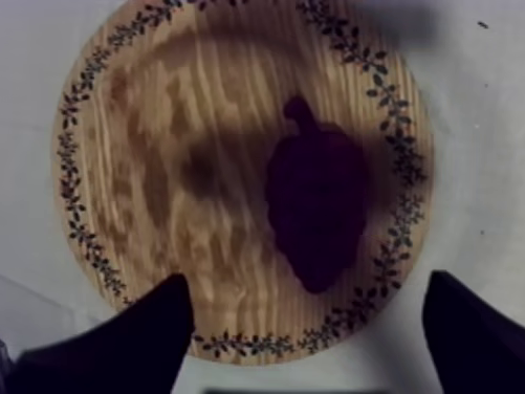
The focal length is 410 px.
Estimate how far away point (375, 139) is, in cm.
26.6
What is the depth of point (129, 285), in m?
0.310
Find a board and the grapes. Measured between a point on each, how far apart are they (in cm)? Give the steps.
Board: pixel (159, 156), depth ~ 29.0 cm
Grapes: pixel (316, 205), depth ~ 23.8 cm
Offset across the image ~ 12.5 cm
Depth offset = 29.0 - 23.8 = 5.2 cm
Distance = sqrt(offset across the image**2 + depth offset**2) = sqrt(12.5**2 + 5.2**2) = 13.5 cm
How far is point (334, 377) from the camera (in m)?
0.314
